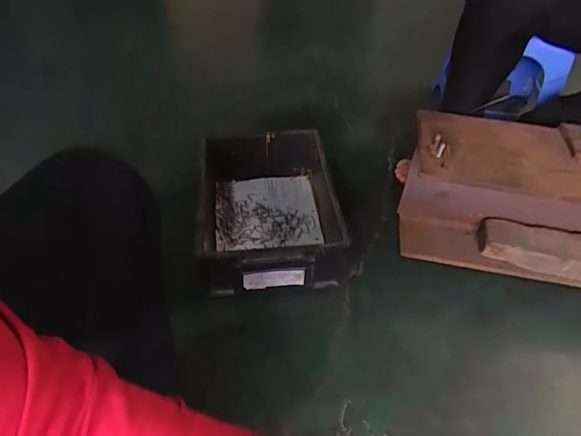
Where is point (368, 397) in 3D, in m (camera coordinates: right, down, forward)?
(0.114, 0.265, 0.655)

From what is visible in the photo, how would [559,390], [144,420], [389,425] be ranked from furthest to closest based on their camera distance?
[559,390] → [389,425] → [144,420]

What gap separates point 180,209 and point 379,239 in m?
0.39

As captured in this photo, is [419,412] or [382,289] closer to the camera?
[419,412]

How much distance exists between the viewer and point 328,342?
2.353 ft

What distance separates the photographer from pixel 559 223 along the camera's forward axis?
0.87m

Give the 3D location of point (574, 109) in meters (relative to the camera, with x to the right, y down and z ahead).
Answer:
(0.580, -0.221, 0.928)

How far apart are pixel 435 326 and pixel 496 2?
0.53 m

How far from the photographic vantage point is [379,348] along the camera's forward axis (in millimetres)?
711

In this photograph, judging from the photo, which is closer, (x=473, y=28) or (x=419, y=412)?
(x=419, y=412)

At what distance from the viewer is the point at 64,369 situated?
237 millimetres

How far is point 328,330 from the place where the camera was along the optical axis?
2.400 feet

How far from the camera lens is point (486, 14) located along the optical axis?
0.74m

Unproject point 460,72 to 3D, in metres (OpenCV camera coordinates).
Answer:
(0.315, -0.270, 0.832)

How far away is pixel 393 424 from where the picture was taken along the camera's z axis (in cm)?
62.6

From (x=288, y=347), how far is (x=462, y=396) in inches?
10.62

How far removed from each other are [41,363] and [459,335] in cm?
67.0

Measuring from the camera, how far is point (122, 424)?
9.37 inches

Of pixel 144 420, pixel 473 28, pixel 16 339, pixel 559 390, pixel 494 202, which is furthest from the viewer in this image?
pixel 494 202

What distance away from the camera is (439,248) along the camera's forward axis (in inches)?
36.82

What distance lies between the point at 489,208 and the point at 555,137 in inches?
6.58

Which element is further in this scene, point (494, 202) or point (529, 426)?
point (494, 202)

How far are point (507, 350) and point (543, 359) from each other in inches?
2.13
